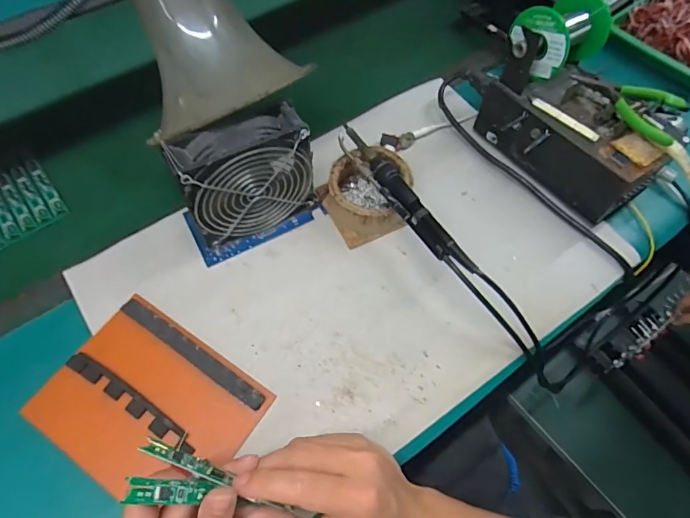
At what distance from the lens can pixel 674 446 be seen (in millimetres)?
615

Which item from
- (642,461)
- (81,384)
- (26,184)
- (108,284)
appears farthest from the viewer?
(642,461)

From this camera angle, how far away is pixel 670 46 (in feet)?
1.870

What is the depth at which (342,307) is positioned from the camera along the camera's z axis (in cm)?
42.8

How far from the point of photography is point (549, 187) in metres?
0.476

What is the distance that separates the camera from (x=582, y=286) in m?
0.439

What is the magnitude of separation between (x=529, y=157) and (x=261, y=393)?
1.225 feet

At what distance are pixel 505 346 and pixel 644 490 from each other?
426 mm

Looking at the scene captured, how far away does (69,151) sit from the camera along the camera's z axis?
52.4 centimetres

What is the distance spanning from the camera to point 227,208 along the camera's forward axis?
0.406 m

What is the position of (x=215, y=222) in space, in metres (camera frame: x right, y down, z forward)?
(-0.123, -0.035, 0.415)

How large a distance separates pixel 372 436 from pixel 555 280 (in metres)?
0.234

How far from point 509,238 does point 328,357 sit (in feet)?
0.746

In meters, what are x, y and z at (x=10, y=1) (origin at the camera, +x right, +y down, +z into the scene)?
(-0.539, -0.414, 0.708)

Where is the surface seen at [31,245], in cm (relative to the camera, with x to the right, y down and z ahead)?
(-33.3, -1.5, 46.6)

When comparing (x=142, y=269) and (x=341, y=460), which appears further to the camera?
(x=142, y=269)

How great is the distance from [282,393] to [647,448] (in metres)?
0.564

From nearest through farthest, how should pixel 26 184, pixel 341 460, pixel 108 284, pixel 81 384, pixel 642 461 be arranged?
1. pixel 341 460
2. pixel 81 384
3. pixel 108 284
4. pixel 26 184
5. pixel 642 461

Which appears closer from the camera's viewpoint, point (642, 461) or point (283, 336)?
point (283, 336)

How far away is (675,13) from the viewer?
587 millimetres

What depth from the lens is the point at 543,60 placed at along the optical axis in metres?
0.447

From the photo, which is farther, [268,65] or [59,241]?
[59,241]

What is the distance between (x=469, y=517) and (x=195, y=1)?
472mm
